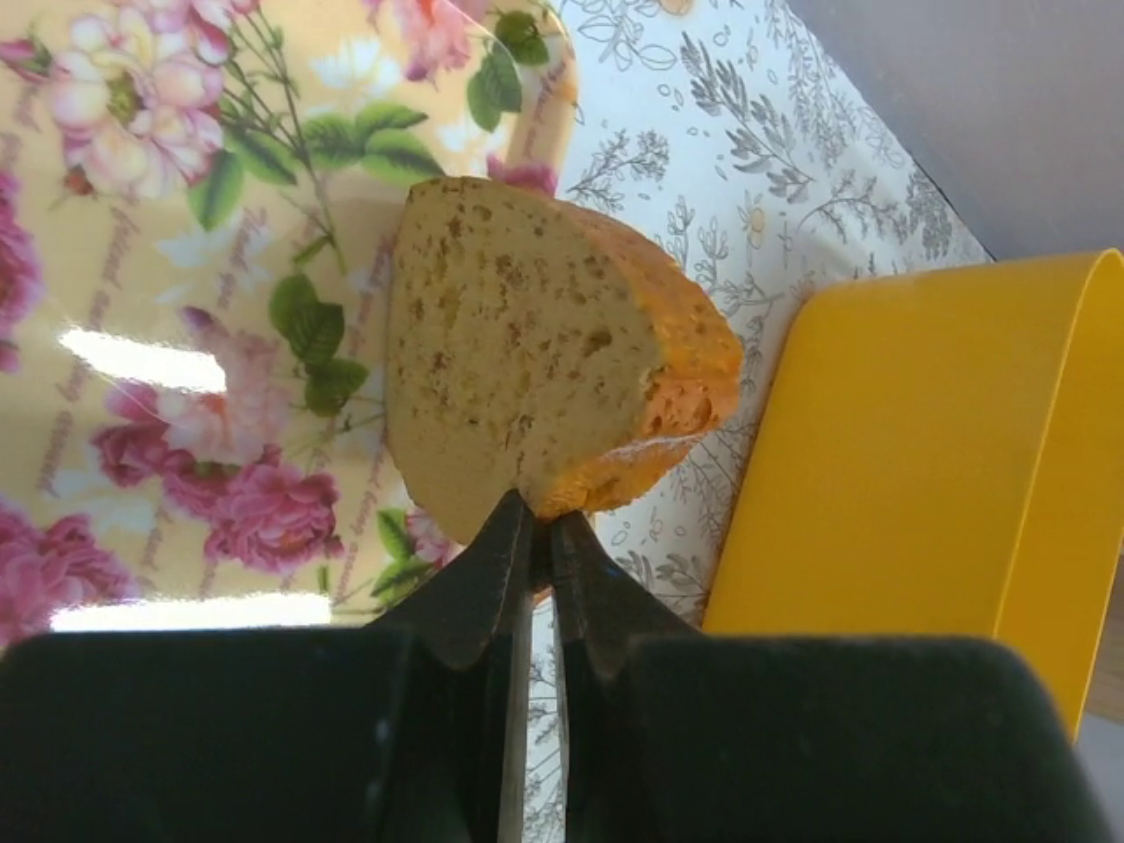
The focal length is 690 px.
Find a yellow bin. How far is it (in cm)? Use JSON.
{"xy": [935, 483], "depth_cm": 24.7}
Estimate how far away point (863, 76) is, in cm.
35.3
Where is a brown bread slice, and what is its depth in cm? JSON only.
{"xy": [559, 364], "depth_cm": 12.7}
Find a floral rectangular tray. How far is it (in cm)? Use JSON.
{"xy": [213, 158], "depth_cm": 15.4}
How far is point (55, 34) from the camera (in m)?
0.133
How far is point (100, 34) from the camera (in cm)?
13.8
